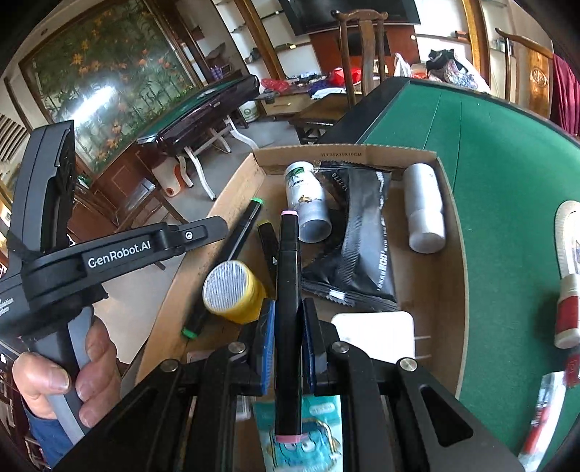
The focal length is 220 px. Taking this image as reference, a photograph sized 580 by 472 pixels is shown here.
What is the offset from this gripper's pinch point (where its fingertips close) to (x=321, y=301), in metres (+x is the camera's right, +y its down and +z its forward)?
(0.022, 0.002, 0.020)

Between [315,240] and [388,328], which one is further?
[315,240]

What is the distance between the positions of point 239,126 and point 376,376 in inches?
117.20

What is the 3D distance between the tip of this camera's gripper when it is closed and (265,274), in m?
0.062

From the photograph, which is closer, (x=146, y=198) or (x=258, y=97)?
(x=146, y=198)

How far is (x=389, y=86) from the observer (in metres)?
0.383

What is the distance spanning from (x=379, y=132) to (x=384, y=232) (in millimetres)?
225

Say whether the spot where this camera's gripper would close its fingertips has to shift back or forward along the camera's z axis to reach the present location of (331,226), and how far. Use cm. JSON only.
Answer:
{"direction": "forward", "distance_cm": 3.1}

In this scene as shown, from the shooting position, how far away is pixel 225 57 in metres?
2.201

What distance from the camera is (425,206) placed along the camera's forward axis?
14.5 centimetres

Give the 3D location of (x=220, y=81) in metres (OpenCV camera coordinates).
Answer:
(-0.907, -2.200, 2.306)

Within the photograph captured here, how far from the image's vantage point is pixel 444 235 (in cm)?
13.5

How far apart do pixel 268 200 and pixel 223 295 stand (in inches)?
5.00

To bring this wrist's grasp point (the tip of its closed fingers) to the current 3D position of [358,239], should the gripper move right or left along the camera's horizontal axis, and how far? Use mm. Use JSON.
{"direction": "right", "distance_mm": 43}

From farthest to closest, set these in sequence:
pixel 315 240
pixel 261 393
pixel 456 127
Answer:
pixel 456 127
pixel 315 240
pixel 261 393

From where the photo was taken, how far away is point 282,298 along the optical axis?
0.119m

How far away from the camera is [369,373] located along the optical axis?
2.44 inches

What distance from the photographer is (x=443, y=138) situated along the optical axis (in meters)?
0.235

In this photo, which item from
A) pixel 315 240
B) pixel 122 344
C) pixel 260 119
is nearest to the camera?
pixel 315 240

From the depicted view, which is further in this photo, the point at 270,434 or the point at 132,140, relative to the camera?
the point at 132,140

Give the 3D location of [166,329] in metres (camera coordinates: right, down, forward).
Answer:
(-0.100, 0.069, 0.156)

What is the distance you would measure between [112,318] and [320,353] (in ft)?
6.796

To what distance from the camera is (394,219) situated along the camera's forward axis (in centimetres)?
18.2

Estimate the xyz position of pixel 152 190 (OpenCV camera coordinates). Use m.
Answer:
(-0.901, -0.369, 1.255)

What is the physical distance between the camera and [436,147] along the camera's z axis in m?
0.228

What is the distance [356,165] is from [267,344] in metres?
0.159
